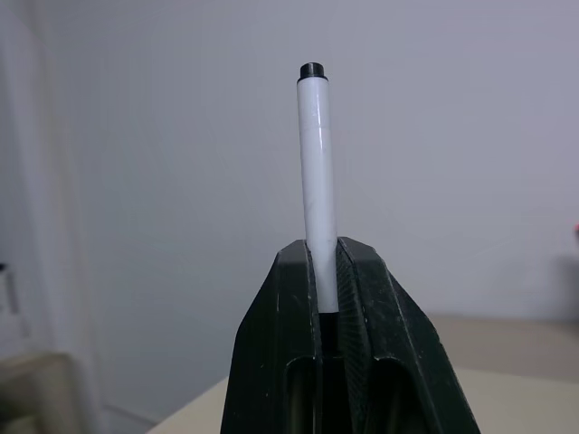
1. Can you estimate how far the spot at [222, 70] is from the spot at [399, 304] (inches)?
32.8 inches
2. At what distance from the camera does the spot at [222, 70] appear (inches)?
31.5 inches
3. am i right that the spot at [323, 291] is further from camera than the spot at [403, 331]
(yes/no)
Yes
4. I wonder if the spot at [239, 60] is further away from the camera than the spot at [399, 304]. (yes/no)
Yes
5. Under 1.7 inches from the camera, the spot at [281, 280]? (yes/no)
No
6. If I'm looking through this camera, how far away is the spot at [416, 321] (inches)?
2.5 inches
7. how far the spot at [416, 321] from the spot at [281, 280]
Report lengths in inches.
1.1 inches
8. How far are the spot at [239, 60] and the spot at [323, 291] from each other (inches)?
31.3 inches
